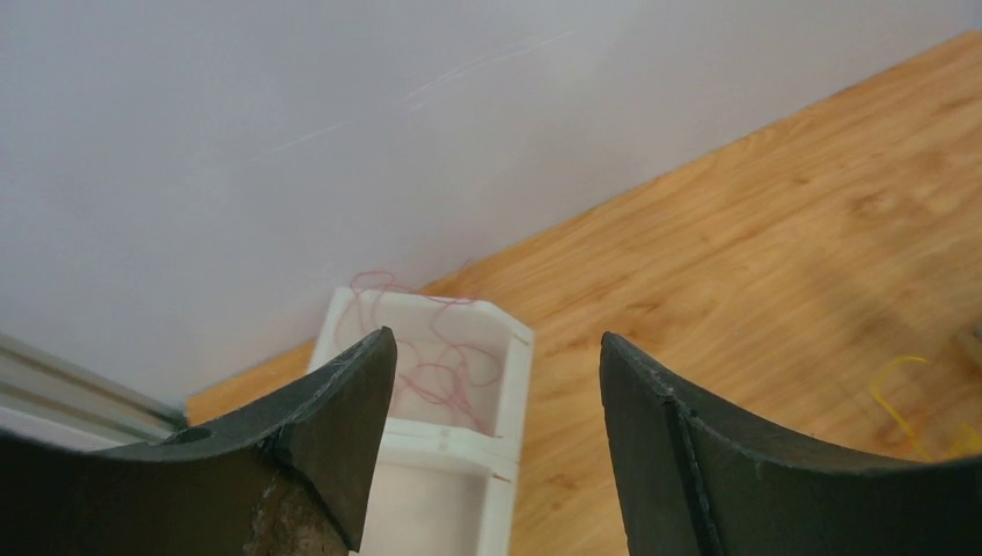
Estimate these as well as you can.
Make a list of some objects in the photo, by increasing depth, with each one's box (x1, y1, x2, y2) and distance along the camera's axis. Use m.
- white plastic bin: [309, 287, 533, 556]; 0.436 m
- pink string: [332, 270, 503, 434]; 0.476 m

